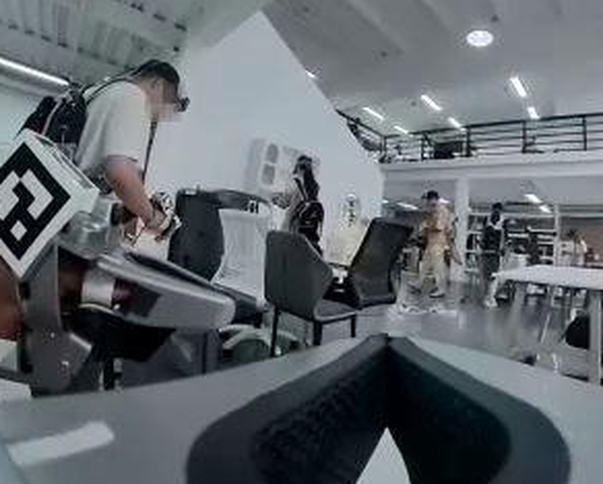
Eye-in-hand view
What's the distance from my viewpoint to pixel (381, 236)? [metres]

1.89

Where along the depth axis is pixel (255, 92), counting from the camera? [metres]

3.69

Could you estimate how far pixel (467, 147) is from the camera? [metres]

5.77

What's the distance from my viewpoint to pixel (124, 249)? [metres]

0.26

